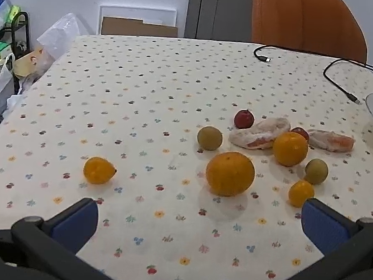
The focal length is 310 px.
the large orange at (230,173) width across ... 0.045 m
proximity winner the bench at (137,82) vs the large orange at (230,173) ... the large orange
